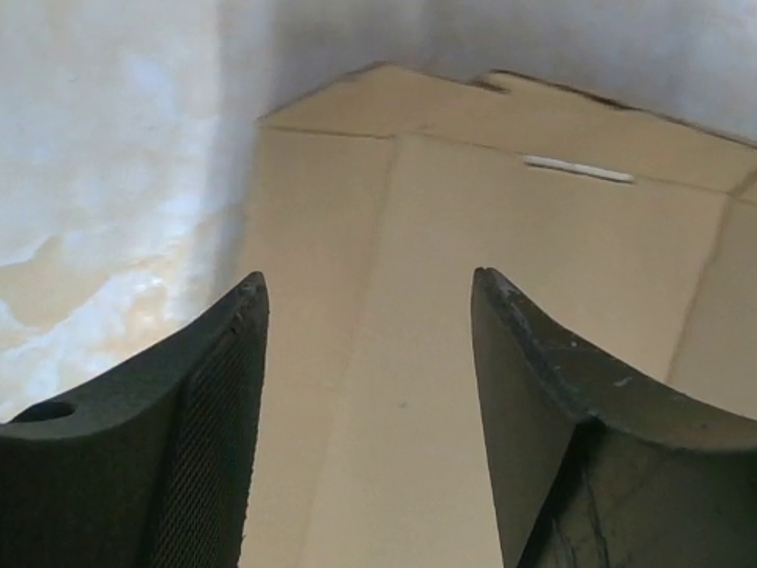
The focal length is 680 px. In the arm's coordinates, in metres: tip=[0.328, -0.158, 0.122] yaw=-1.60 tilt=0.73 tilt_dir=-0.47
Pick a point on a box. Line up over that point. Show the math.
Box: at (678, 237)
Going straight down, the gripper lands at: (269, 188)
Gap right in the picture ≈ 0.198 m
Gap up in the picture ≈ -0.038 m
Picture right, in the arm's axes = (cos(yaw), sin(yaw)) = (cos(-1.60), sin(-1.60)) = (-0.029, -1.000)
Picture up, in the arm's axes = (-sin(yaw), cos(yaw)) = (1.000, -0.029)
Move = gap right * picture right + gap up * picture up = 0.198 * (-0.029, -1.000) + (-0.038) * (1.000, -0.029) = (-0.044, -0.197) m
New position = tip + move = (0.328, -0.158) + (-0.044, -0.197) = (0.284, -0.355) m
Distance to move = sqrt((-0.044)^2 + (-0.197)^2) = 0.202 m
Lined up before moving (within 0.02 m)? 0.202 >= 0.02, so no
